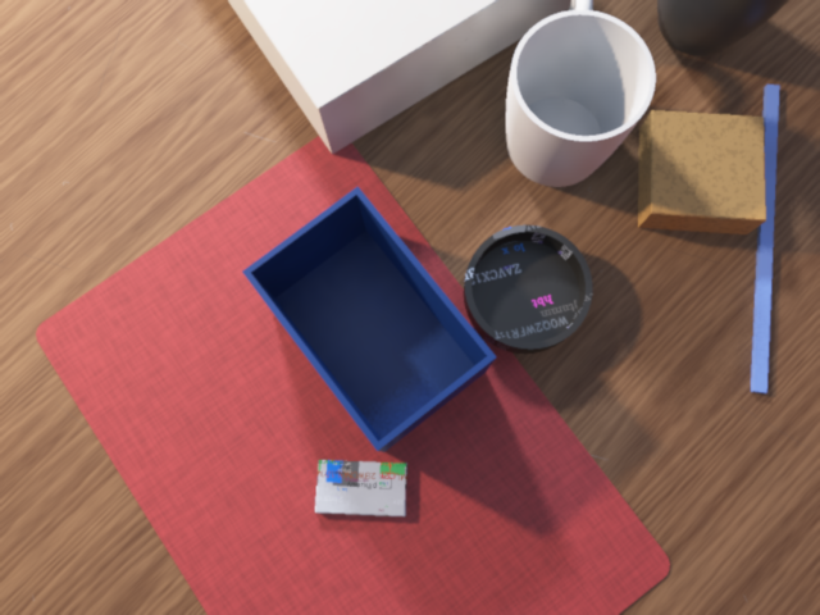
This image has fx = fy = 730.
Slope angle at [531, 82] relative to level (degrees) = 84°
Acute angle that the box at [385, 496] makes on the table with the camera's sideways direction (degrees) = 2°
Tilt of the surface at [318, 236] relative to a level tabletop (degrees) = 90°
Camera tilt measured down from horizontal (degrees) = 78°
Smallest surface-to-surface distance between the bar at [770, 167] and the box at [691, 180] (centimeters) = 0.8 cm
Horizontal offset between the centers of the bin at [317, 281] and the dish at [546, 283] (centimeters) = 10.4 cm
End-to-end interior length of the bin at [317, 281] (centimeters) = 12.3 cm
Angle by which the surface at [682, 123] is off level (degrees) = 0°
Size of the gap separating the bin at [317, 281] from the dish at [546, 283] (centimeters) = 1.2 cm
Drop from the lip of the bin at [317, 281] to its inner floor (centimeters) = 7.0 cm
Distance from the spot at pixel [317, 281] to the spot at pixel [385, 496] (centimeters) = 14.9 cm
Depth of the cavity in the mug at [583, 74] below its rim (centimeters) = 8.9 cm
